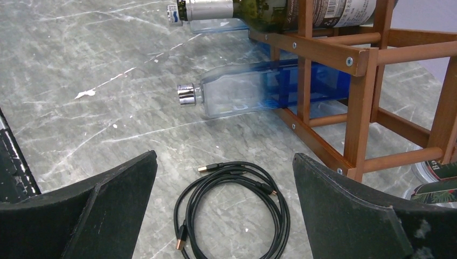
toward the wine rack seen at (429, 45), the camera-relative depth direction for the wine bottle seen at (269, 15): closer
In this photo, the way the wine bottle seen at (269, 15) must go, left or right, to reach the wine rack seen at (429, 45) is right.
